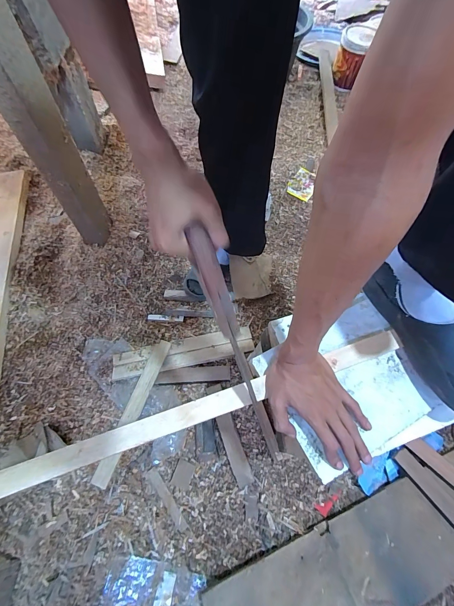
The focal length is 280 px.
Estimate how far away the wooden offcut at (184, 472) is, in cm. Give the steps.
Edges: (188, 461), (177, 488)
Actual span ≈ 6.6 cm
Span in the image = √((188 − 177)² + (488 − 461)²) = 29 px
Distance = focal length × actual span / span in the image = 280 × 6.6 / 29 = 63.7 cm
